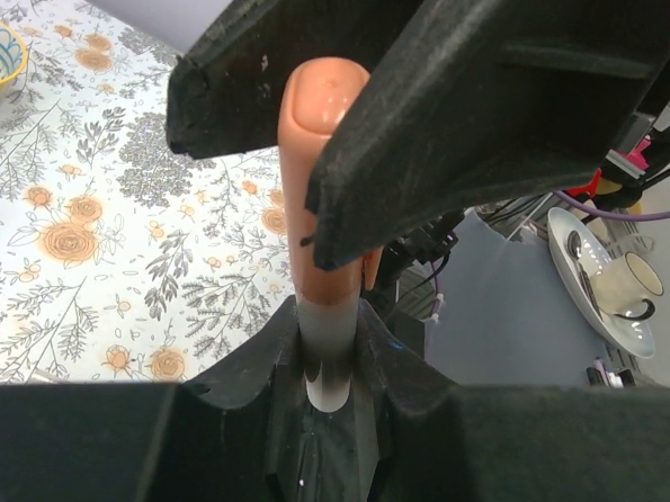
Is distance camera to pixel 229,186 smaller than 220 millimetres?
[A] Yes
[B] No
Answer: B
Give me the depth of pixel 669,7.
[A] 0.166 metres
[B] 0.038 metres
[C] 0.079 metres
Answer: C
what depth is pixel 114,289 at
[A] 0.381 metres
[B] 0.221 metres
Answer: A
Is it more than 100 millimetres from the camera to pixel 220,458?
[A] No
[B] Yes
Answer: A
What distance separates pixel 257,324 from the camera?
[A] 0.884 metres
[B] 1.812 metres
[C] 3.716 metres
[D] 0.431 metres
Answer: D
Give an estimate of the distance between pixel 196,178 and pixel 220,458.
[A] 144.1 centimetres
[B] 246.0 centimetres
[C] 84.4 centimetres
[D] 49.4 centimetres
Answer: D
